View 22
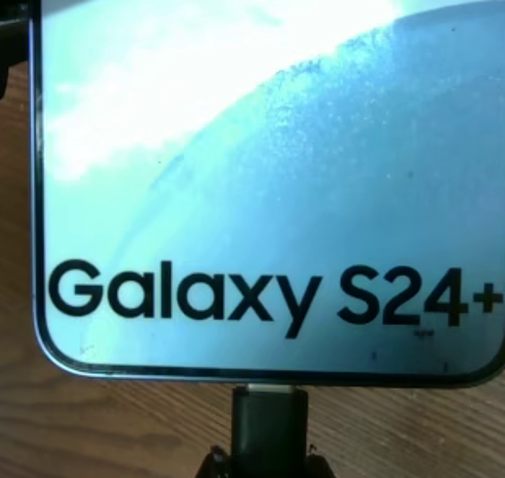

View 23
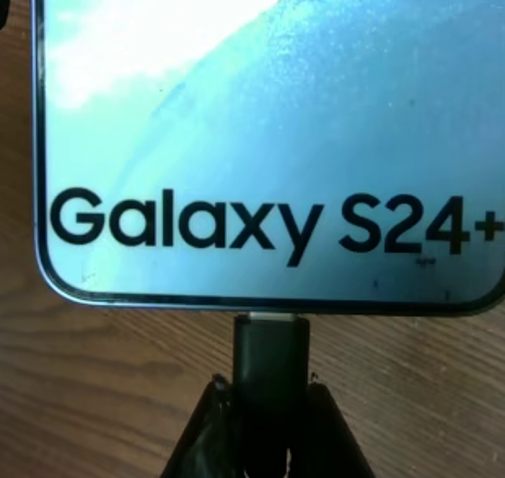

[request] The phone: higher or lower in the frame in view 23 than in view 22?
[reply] higher
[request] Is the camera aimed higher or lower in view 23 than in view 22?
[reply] lower
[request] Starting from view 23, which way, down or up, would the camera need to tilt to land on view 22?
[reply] up
